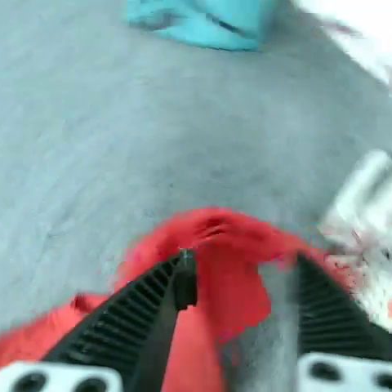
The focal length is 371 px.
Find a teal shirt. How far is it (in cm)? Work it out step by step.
Position in the image: (203, 21)
Edges: (131, 25), (265, 25)
Size in the image = 265 - 131 = 134 px
Real size ~ 14.3 cm
Depth = focal length * real size / size in the image = 371 * 14.3 / 134 = 39.6 cm
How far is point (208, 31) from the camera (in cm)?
37.6
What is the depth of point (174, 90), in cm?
37.3
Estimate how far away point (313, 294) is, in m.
0.101
